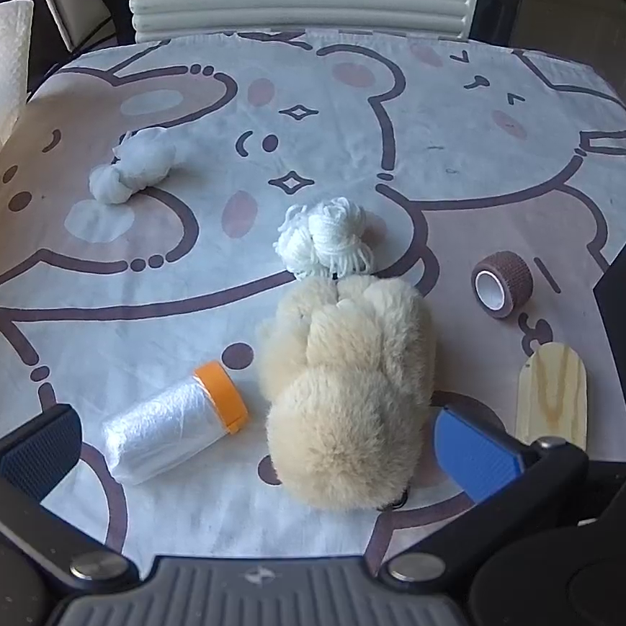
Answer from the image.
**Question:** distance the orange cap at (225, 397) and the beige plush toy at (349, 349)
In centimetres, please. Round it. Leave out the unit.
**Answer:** 8

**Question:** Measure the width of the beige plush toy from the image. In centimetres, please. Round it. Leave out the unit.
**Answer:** 9

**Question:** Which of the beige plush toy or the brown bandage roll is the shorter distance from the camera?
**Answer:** beige plush toy

